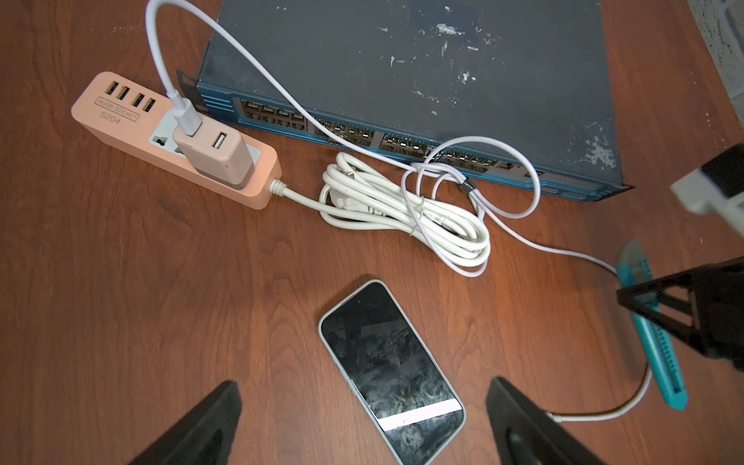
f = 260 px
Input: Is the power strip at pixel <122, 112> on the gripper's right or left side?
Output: Left
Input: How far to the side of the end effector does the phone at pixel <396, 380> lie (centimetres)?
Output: 2.6 cm to the right
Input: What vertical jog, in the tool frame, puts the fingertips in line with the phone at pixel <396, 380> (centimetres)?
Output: 12.4 cm down
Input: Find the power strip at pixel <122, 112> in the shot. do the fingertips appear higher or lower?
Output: Lower
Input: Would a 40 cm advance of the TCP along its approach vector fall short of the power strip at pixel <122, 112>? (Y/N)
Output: N
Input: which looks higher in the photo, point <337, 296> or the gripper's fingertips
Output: Point <337, 296>
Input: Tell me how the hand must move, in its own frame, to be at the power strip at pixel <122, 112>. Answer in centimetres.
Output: 20.1 cm to the left, 7.7 cm up, 17.2 cm forward
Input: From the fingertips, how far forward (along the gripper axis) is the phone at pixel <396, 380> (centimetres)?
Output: 9.1 cm
